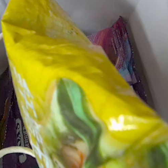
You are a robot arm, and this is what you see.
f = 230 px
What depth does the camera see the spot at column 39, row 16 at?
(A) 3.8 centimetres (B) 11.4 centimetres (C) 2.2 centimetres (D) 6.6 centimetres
B
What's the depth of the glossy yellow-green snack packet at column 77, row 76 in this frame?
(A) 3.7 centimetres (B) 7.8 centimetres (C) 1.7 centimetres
B
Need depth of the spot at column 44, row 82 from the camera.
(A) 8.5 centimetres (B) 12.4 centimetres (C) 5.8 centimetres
A
